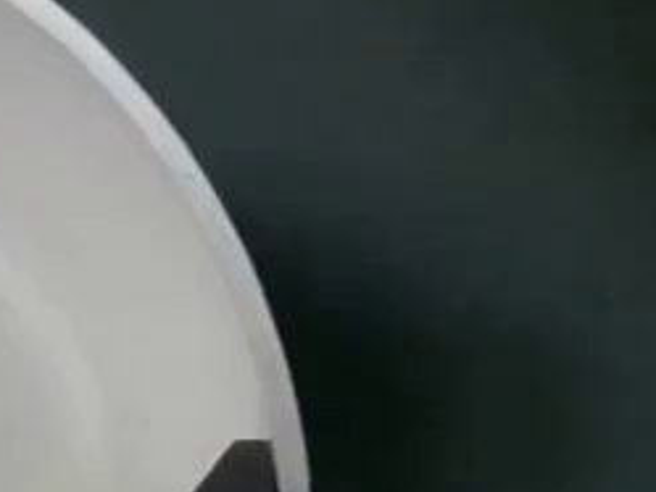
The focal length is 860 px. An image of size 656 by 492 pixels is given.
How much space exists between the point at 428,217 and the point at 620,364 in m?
0.05

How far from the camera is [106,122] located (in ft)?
0.35

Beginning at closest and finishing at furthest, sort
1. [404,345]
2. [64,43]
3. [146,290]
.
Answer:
[64,43] → [146,290] → [404,345]

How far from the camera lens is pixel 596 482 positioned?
171mm

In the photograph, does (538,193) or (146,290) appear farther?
(538,193)

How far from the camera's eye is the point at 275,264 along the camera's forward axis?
169 millimetres

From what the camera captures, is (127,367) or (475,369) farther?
(475,369)

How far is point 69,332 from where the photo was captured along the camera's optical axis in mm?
136

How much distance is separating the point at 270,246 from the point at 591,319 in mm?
63

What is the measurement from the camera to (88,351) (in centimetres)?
13.6

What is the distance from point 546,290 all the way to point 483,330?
0.046 ft

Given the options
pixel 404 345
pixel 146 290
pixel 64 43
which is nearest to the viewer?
pixel 64 43

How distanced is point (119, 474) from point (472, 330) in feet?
0.24

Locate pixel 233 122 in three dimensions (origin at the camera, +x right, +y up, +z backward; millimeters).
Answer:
(-19, 24, -170)

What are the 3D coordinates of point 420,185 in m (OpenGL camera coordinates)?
(0.017, 0.011, -0.171)

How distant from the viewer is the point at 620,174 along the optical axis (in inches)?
6.82

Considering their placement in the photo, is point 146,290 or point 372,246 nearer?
point 146,290

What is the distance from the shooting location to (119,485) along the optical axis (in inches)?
5.24

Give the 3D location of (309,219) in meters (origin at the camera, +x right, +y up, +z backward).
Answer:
(-0.004, 0.005, -0.170)

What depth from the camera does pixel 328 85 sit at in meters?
0.17

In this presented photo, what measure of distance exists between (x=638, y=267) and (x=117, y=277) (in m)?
0.10

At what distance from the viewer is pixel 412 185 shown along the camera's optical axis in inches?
6.75

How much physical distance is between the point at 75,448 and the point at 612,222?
0.11 meters
